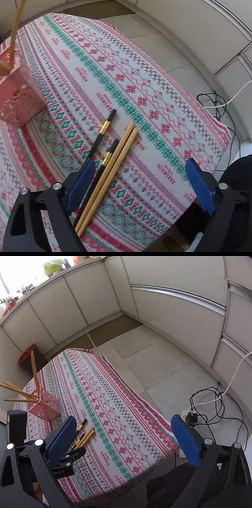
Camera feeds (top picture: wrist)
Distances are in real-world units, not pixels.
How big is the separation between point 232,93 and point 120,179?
637 mm

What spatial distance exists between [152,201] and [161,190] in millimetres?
22

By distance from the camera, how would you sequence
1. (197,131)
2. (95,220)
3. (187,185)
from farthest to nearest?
(197,131) → (187,185) → (95,220)

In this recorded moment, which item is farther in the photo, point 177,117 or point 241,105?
point 241,105

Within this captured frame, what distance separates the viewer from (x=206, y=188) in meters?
0.06

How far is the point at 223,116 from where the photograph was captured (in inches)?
21.85

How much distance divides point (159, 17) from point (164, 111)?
0.74m

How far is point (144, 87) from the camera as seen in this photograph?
0.21 meters

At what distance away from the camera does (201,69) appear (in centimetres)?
59.0

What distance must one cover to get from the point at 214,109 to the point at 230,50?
12.63 inches

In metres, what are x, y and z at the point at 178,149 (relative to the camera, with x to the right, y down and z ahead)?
(0.082, 0.037, 0.191)

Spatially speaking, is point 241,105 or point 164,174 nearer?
point 164,174

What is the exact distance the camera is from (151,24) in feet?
2.25

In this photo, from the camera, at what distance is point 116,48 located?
0.23 meters

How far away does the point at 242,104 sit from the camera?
42.2 cm

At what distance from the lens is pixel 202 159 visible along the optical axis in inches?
7.60

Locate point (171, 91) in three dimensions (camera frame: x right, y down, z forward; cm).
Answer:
(8.2, -6.4, 22.0)

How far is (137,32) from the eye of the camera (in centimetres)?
63.9

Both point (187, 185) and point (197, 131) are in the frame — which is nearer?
point (187, 185)

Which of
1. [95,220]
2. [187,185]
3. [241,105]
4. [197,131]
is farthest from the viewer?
[241,105]

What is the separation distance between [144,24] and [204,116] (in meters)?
0.83

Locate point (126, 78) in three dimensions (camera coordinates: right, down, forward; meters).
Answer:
(-0.001, -0.084, 0.215)

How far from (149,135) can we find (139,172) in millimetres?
57
